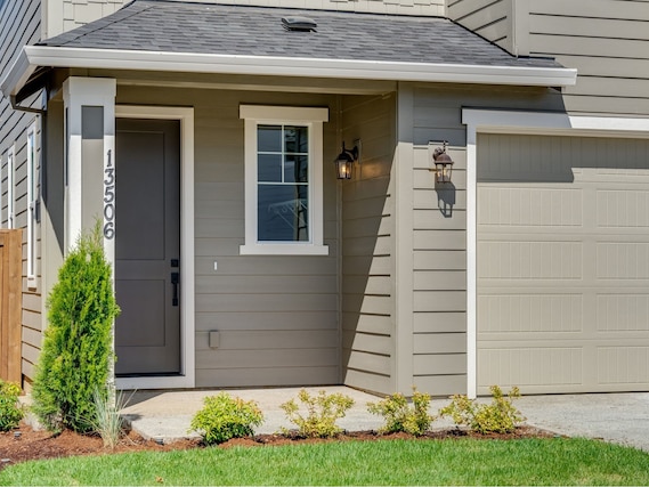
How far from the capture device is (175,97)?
997 centimetres

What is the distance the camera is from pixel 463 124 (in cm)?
929

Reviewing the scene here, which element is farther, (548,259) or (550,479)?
(548,259)

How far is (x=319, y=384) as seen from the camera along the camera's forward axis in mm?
10266

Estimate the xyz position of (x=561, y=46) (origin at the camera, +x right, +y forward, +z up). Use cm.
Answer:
(212, 955, 176)

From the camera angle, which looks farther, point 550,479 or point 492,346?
point 492,346

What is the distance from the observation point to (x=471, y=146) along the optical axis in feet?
30.5

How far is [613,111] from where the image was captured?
966 cm

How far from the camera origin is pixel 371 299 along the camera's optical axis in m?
9.61

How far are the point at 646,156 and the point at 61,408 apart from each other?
5811 millimetres

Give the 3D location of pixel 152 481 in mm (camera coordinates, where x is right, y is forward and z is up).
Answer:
(-946, 5835, -1309)

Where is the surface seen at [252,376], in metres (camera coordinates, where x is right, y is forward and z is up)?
(-0.68, 10.12, -1.27)

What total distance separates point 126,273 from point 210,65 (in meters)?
2.49

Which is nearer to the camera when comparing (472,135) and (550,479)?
(550,479)

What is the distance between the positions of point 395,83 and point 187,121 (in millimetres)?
2079

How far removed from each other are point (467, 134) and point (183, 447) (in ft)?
12.9

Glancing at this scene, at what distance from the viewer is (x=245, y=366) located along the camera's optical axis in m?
10.1

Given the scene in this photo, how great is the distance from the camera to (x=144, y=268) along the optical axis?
10.1 m

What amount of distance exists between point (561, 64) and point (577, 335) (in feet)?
8.01

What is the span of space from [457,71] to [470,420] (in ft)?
10.0

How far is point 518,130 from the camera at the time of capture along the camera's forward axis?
9510 millimetres
